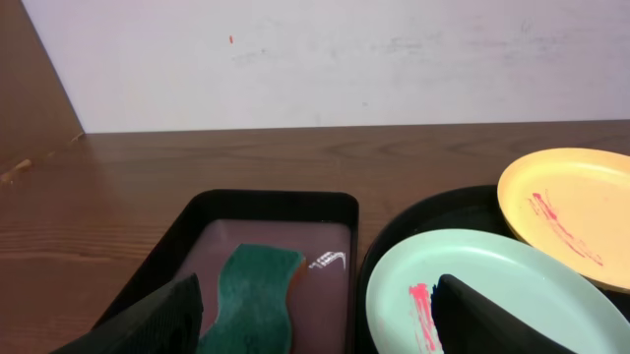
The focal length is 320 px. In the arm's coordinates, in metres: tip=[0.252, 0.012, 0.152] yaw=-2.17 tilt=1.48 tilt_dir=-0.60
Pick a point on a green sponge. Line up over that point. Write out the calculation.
Green sponge: pixel (250, 329)
Spot straight below the gripper: below the image
Offset right in the image: about -0.054 m
Offset up in the image: about 0.075 m
Image right, in the arm's axes = (cos(yaw), sin(yaw)) = (cos(-2.17), sin(-2.17)) = (-0.564, -0.826)
Image up, in the arm's axes = (-sin(yaw), cos(yaw)) = (0.826, -0.564)
Move = offset right * image right + offset up * image up = -0.054 * (-0.564, -0.826) + 0.075 * (0.826, -0.564) = (0.092, 0.002) m
Goal = tip + move = (0.252, 0.012) + (0.092, 0.002) = (0.344, 0.014) m
Length of the move = sqrt(0.092^2 + 0.002^2) = 0.092 m
Lined up before the move (within 0.02 m)? 0.092 >= 0.02, so no
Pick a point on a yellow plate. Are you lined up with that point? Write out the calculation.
Yellow plate: pixel (563, 185)
Spot straight below the gripper: below the image
Offset right in the image: about 0.273 m
Offset up in the image: about 0.236 m
Image right, in the arm's axes = (cos(yaw), sin(yaw)) = (cos(-2.17), sin(-2.17)) = (-0.564, -0.826)
Image up, in the arm's axes = (-sin(yaw), cos(yaw)) = (0.826, -0.564)
Move = offset right * image right + offset up * image up = 0.273 * (-0.564, -0.826) + 0.236 * (0.826, -0.564) = (0.041, -0.359) m
Goal = tip + move = (0.252, 0.012) + (0.041, -0.359) = (0.293, -0.347) m
Length of the move = sqrt(0.041^2 + (-0.359)^2) = 0.361 m
Lined up (within 0.02 m)? 0.361 >= 0.02, so no
